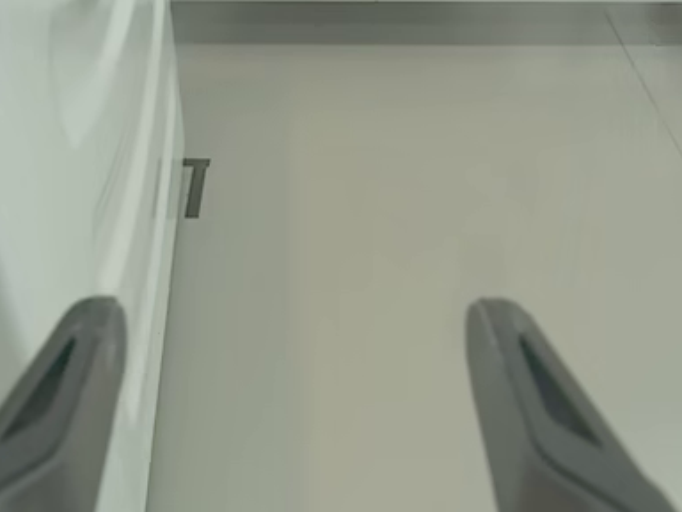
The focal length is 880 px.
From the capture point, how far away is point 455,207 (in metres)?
0.701

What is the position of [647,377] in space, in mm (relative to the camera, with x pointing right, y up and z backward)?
(194, -78, -582)

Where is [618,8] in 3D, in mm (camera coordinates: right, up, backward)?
(294, 265, -961)

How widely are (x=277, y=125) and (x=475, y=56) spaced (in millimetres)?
227

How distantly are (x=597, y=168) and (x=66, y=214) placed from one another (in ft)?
1.763

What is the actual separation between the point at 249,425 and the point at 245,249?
0.530ft

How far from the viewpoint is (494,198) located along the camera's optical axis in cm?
71.4

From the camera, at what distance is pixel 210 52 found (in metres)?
0.868

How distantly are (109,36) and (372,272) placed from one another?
29.6 cm

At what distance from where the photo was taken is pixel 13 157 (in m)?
0.254

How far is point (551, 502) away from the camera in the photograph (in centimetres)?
8.3

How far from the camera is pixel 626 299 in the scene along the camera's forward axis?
0.634m

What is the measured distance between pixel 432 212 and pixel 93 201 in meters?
0.379

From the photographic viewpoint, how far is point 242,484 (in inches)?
19.93

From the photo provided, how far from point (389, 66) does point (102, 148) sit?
1.702 feet

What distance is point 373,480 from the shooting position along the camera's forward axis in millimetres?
514

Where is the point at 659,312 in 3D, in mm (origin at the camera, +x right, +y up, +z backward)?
(218, -38, -628)

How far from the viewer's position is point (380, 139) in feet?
2.506
